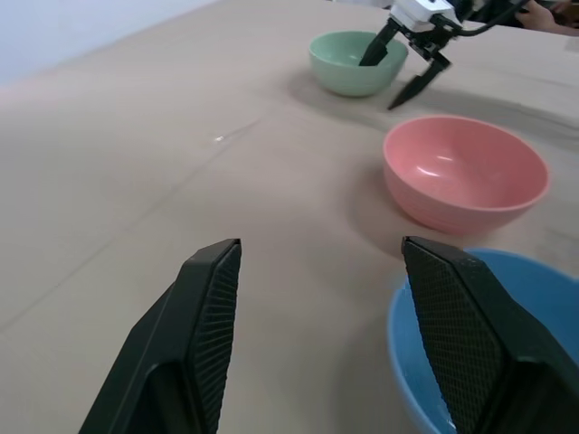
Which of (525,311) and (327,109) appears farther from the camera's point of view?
(327,109)

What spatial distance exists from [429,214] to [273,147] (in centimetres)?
18.8

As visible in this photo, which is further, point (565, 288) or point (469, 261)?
point (565, 288)

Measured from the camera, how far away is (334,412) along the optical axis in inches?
8.02

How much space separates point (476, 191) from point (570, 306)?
14.7cm

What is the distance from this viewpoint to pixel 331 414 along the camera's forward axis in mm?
203

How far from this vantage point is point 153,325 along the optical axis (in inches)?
2.52

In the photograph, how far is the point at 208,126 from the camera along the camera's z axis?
0.428 m

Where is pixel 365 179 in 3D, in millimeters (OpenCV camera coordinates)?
(74, -38, 350)

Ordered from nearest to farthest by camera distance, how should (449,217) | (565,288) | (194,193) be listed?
1. (565,288)
2. (449,217)
3. (194,193)

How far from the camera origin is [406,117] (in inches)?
16.86

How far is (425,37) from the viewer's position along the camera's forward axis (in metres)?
0.398

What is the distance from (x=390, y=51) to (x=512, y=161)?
0.753ft

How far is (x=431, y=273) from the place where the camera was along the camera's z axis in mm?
84

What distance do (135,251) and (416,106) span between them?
1.194ft

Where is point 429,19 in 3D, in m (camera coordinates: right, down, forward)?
(0.148, -0.212, 0.375)

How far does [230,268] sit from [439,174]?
311 millimetres

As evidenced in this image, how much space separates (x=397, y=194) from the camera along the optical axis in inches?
11.52

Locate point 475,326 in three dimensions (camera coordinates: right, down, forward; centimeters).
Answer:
(3.3, 2.0, 6.4)

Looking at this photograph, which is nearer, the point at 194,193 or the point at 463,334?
the point at 463,334

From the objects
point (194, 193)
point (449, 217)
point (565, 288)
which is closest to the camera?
point (565, 288)

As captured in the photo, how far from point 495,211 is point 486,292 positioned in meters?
0.211

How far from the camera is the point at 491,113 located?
434mm
